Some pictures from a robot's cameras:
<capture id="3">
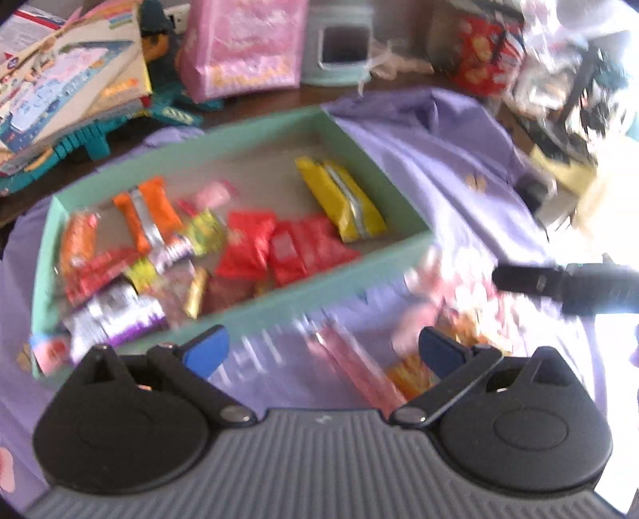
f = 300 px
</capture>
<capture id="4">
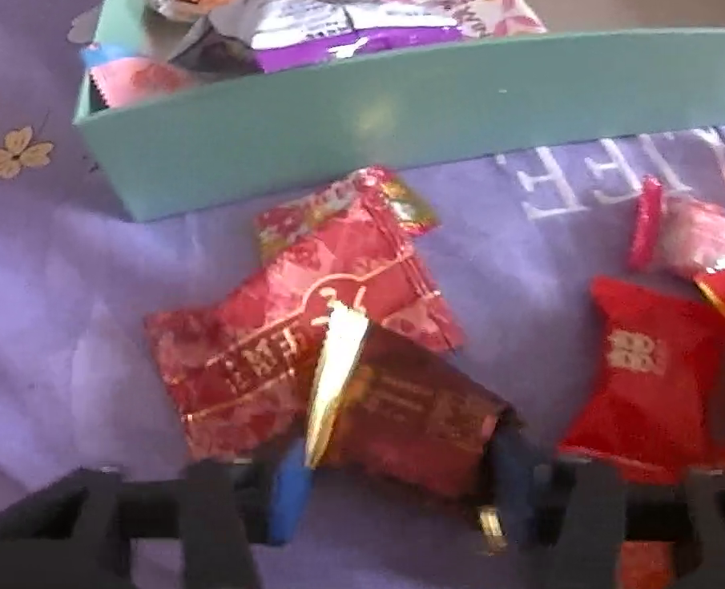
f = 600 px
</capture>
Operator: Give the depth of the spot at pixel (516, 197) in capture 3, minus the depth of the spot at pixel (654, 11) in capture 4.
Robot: 111 millimetres
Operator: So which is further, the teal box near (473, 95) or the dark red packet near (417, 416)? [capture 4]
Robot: the teal box
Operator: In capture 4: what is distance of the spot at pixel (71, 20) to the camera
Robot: 301 millimetres
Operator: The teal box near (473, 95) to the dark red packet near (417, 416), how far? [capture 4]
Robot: 112 millimetres
